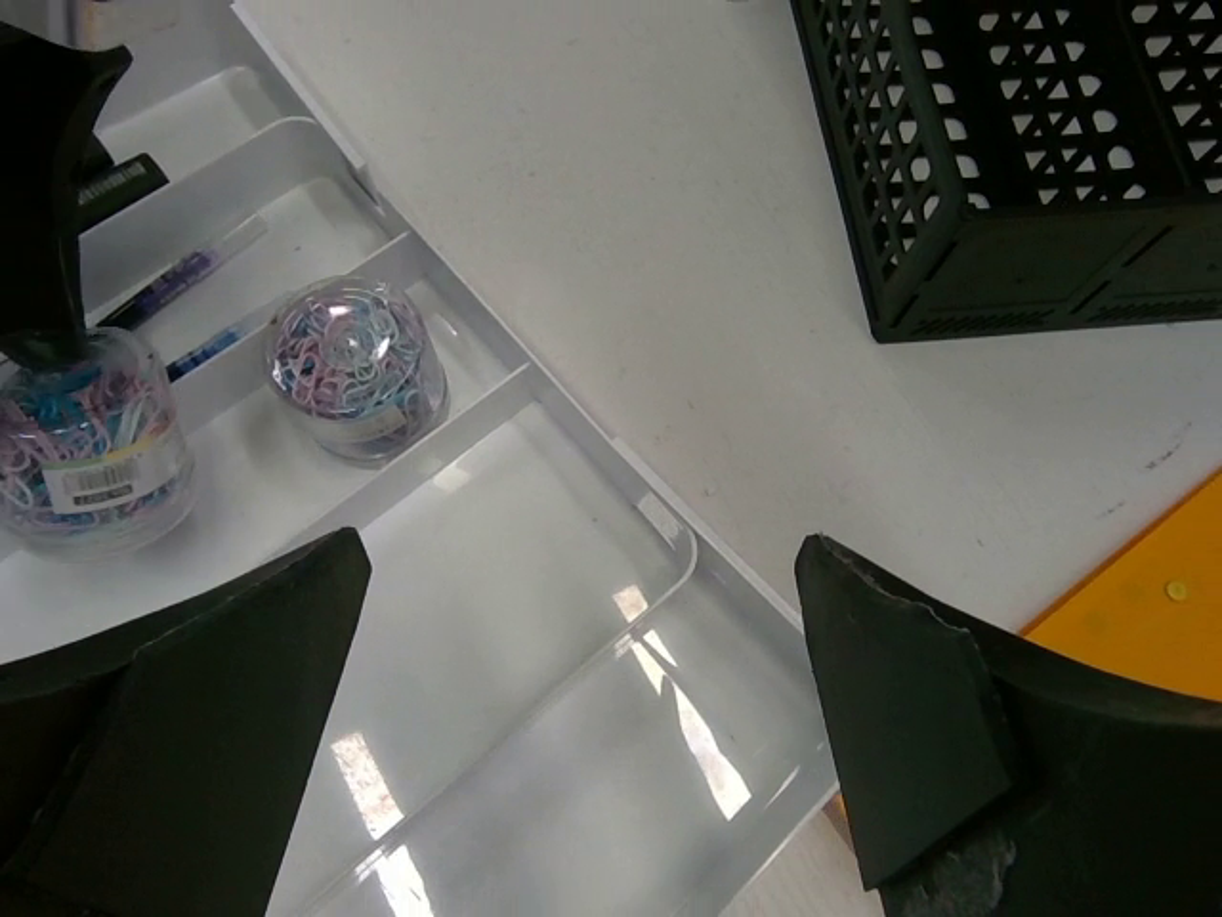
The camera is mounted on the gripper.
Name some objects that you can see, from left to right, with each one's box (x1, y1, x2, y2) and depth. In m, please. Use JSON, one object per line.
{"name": "white plastic drawer organizer", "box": [0, 0, 834, 917], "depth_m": 0.276}
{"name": "clear jar of paperclips", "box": [0, 329, 195, 560], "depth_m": 0.227}
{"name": "purple pen", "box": [97, 214, 267, 331], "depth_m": 0.328}
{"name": "clear jar of paperclips", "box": [265, 277, 449, 466], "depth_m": 0.266}
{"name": "black plastic basket", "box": [794, 0, 1222, 342], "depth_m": 0.364}
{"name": "orange board", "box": [1025, 472, 1222, 701], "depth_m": 0.288}

